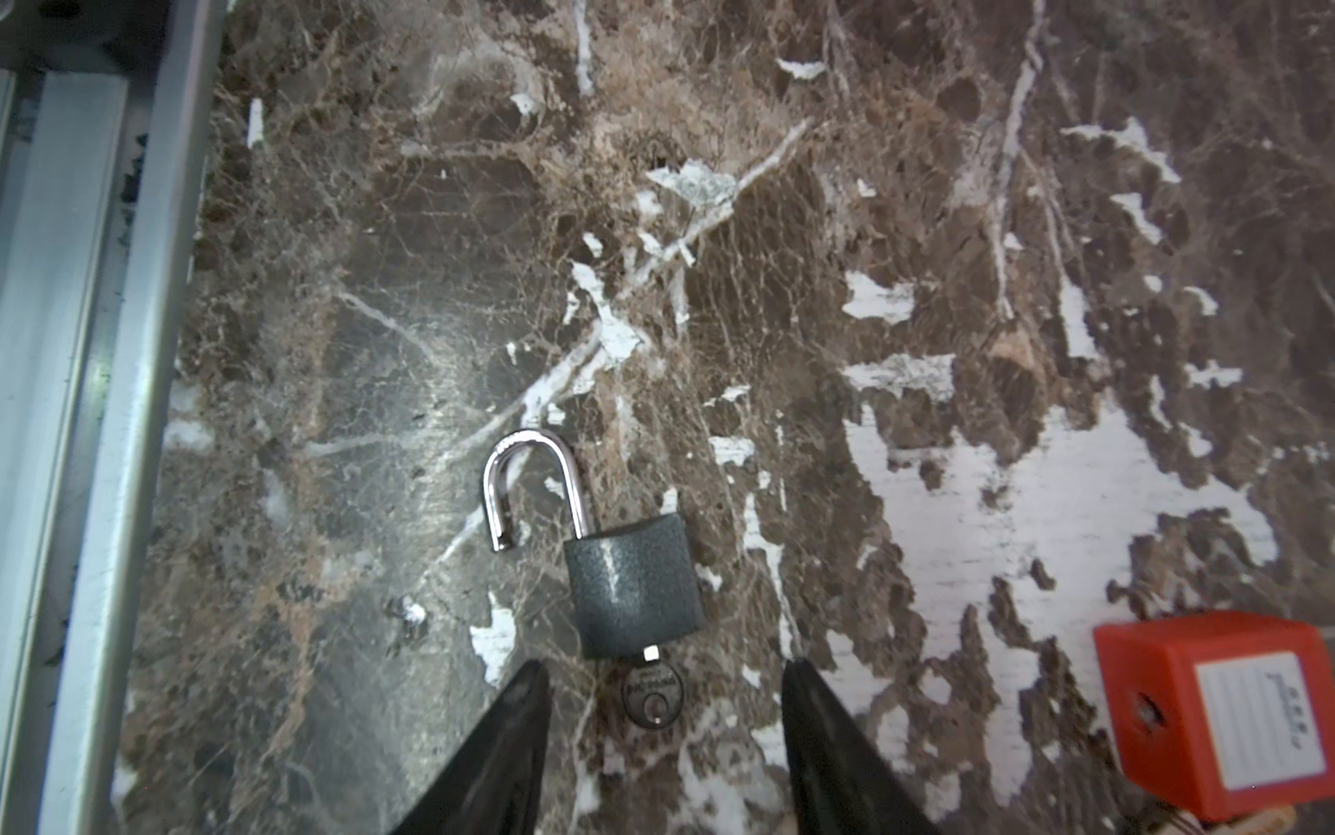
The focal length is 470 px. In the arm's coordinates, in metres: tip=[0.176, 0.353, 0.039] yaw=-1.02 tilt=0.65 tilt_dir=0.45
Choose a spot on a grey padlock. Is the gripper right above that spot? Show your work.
Grey padlock: at (631, 585)
Where the gripper would land: (652, 656)
Offset right in the image ≈ -0.005 m
Offset up in the image ≈ 0.016 m
Image right, in the arm's axes = (cos(yaw), sin(yaw)) = (cos(-1.02), sin(-1.02)) = (0.523, -0.852)
Image up, in the arm's axes = (-sin(yaw), cos(yaw)) = (0.852, 0.523)
Move = offset right × image right + offset up × image up = -0.005 × (0.523, -0.852) + 0.016 × (0.852, 0.523) = (0.011, 0.013) m
Target = tip + move = (0.176, 0.353) + (0.011, 0.013) = (0.187, 0.366) m
Distance to move = √(0.011² + 0.013²) = 0.017 m
Lined up (within 0.02 m)? 0.017 < 0.02, so yes
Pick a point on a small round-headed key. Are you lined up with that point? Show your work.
Small round-headed key: at (652, 694)
Where the gripper would land: (652, 656)
Offset right in the image ≈ 0.001 m
Offset up in the image ≈ -0.012 m
Image right, in the arm's axes = (cos(yaw), sin(yaw)) = (cos(-1.02), sin(-1.02)) = (0.523, -0.852)
Image up, in the arm's axes = (-sin(yaw), cos(yaw)) = (0.852, 0.523)
Move = offset right × image right + offset up × image up = 0.001 × (0.523, -0.852) + (-0.012) × (0.852, 0.523) = (-0.010, -0.007) m
Target = tip + move = (0.176, 0.353) + (-0.010, -0.007) = (0.166, 0.346) m
Distance to move = √((-0.010)² + (-0.007)²) = 0.012 m
Lined up (within 0.02 m)? 0.012 < 0.02, so yes
